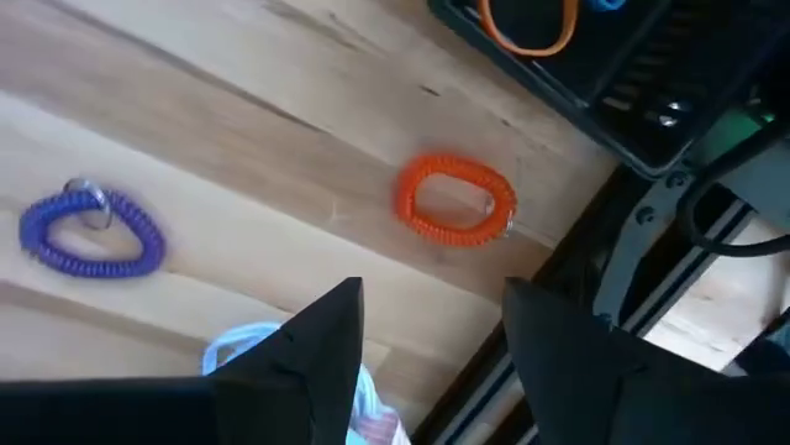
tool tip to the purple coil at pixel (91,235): 0.17 meters
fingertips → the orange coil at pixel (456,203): 0.10 meters
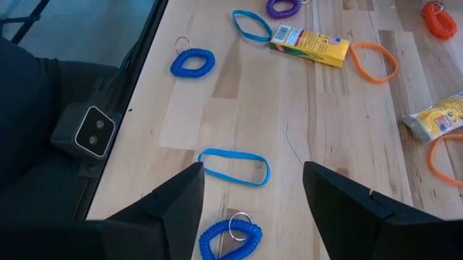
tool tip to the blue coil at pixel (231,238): 0.14 meters
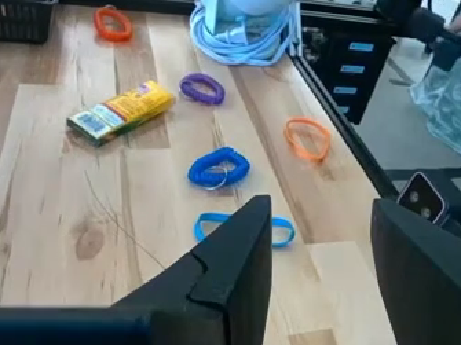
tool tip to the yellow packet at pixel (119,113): 0.33 meters
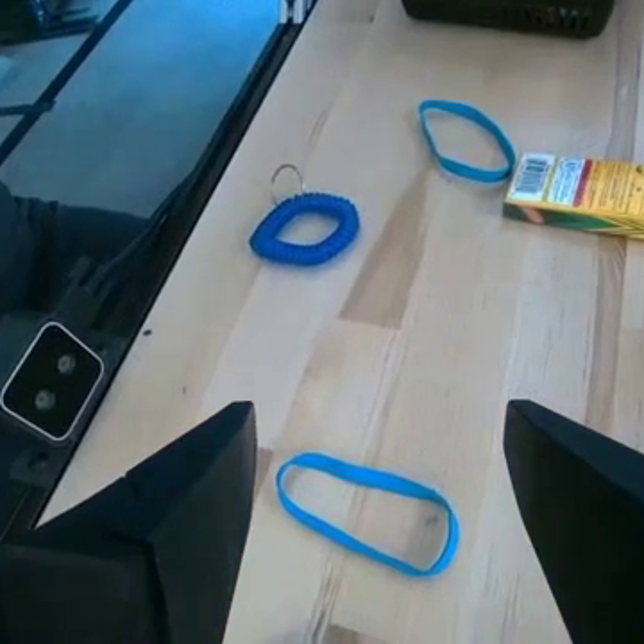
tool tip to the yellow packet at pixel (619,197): 0.22 meters
